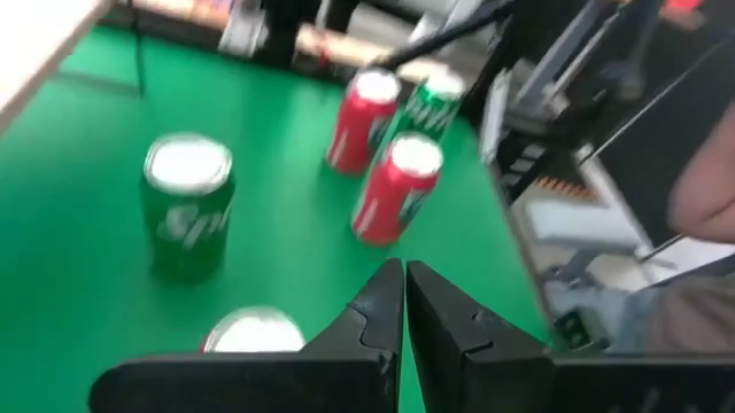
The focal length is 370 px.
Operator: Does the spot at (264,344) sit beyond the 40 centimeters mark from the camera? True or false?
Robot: false
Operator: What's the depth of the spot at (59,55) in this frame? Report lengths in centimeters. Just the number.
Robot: 26.5
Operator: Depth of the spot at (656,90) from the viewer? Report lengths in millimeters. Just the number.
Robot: 2136
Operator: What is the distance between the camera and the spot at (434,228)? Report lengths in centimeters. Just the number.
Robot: 48.7
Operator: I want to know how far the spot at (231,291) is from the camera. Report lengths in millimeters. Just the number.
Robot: 344
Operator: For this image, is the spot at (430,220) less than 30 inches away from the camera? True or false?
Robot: true
